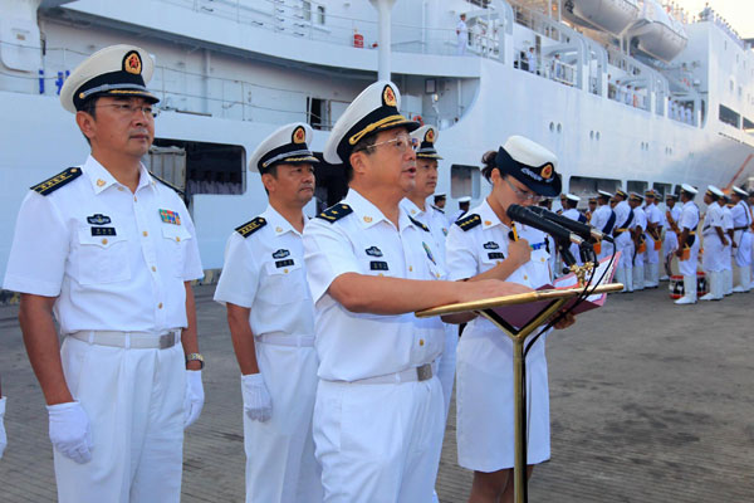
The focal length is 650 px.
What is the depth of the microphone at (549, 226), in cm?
163.1
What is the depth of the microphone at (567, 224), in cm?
155.4
